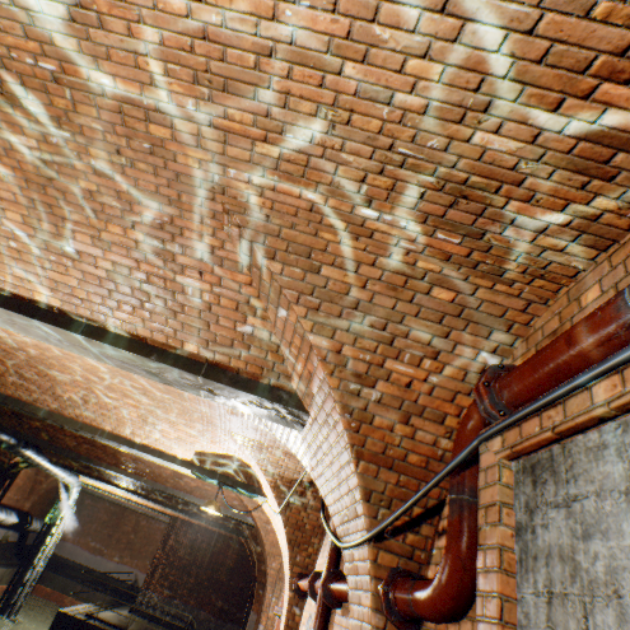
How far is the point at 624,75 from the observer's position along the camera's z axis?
4.83ft

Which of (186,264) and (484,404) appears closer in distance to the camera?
(484,404)

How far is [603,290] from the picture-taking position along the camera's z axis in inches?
83.0

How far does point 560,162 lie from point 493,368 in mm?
1198

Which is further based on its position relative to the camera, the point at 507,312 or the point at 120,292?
the point at 120,292

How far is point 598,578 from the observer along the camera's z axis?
160cm

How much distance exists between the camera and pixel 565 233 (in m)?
2.12

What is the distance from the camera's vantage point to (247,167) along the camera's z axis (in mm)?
2237

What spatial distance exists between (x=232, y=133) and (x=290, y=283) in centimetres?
107

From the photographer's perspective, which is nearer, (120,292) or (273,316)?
(273,316)

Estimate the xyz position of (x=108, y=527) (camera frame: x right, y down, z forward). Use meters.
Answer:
(-14.25, 14.47, 28.15)

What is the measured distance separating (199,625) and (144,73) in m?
22.8

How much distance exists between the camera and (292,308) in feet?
9.54

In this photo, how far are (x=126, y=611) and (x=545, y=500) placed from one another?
22.3m

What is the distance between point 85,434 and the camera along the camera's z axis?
27.0 ft

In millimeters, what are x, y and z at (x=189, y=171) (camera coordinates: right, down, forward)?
(-771, -880, 2360)

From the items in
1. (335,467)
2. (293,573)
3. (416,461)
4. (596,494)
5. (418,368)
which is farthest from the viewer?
(293,573)

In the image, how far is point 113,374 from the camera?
6.05 m

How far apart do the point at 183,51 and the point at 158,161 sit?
0.75 m

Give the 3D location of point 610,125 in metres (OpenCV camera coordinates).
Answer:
(1.15, -0.75, 1.64)

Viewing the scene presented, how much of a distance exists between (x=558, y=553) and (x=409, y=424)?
135cm

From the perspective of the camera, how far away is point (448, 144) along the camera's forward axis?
1.86m

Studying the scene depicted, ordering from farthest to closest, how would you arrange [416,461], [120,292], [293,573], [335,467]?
[293,573]
[335,467]
[120,292]
[416,461]
